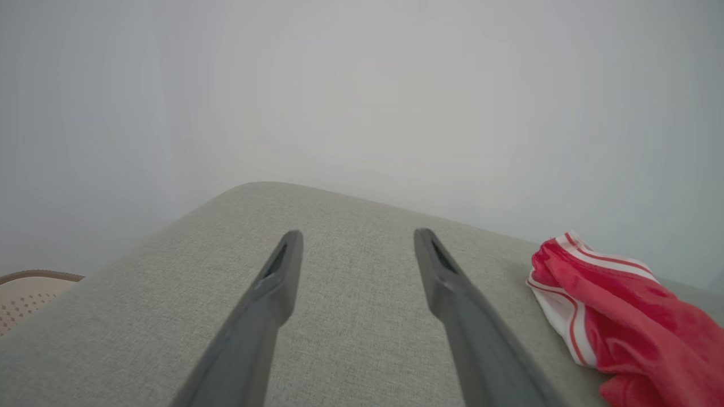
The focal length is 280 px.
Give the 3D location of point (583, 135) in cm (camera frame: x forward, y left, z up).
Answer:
(53.4, -43.0, 13.3)

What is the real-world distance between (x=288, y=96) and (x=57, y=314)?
0.515 meters

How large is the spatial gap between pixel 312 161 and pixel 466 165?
0.340 meters

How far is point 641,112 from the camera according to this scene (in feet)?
1.644

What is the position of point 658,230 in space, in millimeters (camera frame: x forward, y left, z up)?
(571, -644, -57)

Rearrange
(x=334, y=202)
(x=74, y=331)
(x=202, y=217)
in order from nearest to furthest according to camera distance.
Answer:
(x=74, y=331), (x=202, y=217), (x=334, y=202)

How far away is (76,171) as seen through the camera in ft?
1.893

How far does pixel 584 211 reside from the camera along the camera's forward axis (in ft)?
1.921

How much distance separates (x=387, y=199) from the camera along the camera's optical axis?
65.5cm

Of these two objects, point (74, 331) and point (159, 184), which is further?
point (159, 184)

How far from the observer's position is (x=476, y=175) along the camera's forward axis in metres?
0.598

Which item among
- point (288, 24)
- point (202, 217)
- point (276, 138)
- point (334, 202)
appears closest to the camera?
point (202, 217)

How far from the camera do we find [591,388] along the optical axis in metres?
0.216

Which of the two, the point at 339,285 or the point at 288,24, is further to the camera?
the point at 288,24

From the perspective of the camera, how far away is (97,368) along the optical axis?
18.2 centimetres

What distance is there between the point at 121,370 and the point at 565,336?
1.213 feet

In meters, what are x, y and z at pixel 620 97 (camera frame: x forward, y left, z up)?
(0.499, -0.476, 0.197)

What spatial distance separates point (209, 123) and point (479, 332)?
2.448 ft

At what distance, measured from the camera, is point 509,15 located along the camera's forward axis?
1.600 feet

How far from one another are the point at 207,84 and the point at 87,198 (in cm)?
37.5

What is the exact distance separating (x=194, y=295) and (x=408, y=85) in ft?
1.654

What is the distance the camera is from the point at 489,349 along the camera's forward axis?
0.060 meters

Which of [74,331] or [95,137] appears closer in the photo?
[74,331]
